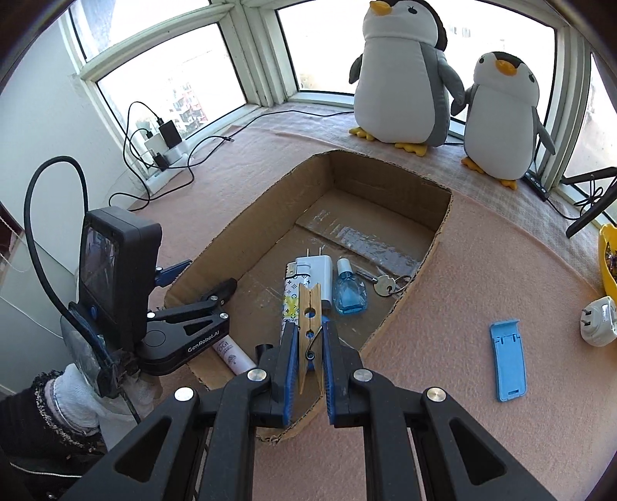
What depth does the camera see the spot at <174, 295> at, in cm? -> Around 20.2 cm.
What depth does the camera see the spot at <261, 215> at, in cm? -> Around 24.7 cm.
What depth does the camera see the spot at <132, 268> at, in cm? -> Around 10.8 cm.
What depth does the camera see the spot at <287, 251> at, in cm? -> Around 26.7 cm.
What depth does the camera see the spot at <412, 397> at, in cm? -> Around 6.8 cm.
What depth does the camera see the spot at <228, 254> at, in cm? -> Around 23.6 cm.
